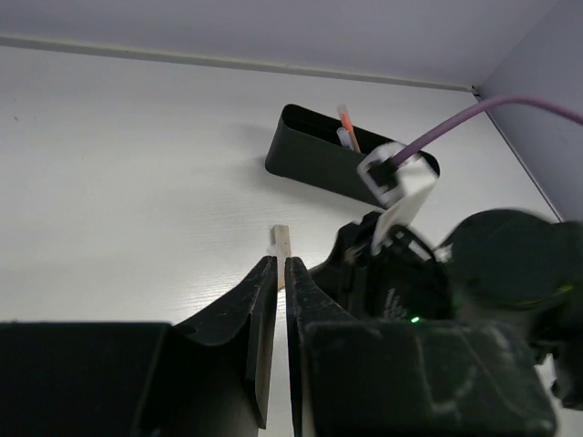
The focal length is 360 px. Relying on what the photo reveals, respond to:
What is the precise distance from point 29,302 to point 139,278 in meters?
0.102

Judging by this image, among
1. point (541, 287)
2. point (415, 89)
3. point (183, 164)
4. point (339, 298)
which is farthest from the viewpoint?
point (415, 89)

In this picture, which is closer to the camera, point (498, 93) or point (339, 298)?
point (339, 298)

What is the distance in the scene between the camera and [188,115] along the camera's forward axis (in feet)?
1.758

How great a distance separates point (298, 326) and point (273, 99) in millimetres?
593

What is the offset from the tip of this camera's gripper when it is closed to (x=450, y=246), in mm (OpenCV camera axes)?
(87, -4, 36)

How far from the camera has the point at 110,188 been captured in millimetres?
435

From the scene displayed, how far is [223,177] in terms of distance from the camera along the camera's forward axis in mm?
500

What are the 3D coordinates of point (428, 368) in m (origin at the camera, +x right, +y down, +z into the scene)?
(0.012, 0.013, 0.031)

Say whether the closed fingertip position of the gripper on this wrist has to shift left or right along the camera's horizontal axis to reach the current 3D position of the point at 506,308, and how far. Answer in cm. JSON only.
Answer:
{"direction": "right", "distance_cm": 10.5}

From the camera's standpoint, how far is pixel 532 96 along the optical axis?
2.627 feet

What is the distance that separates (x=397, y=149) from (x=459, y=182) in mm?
491

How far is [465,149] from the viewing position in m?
0.735

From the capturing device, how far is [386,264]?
10.18 inches

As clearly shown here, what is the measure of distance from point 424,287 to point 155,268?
11.62 inches

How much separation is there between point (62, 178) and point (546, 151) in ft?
3.015

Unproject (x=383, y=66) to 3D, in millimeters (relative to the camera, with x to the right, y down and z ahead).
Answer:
(195, -341, 769)

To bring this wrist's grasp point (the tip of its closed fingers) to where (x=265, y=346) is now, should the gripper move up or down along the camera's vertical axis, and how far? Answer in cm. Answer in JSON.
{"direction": "down", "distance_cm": 2.5}

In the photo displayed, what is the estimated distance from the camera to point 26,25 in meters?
0.510

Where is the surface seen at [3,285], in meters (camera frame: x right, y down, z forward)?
(-0.286, 0.061, 0.347)

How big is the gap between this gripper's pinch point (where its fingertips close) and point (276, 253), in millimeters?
306

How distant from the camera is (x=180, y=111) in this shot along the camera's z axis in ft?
1.756

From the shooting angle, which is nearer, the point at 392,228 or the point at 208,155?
the point at 392,228

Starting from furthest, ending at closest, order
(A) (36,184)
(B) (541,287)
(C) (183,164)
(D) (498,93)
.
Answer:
(D) (498,93)
(C) (183,164)
(A) (36,184)
(B) (541,287)

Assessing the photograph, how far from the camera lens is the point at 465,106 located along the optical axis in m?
0.824

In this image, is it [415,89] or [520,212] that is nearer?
[520,212]

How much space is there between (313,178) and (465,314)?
0.365m
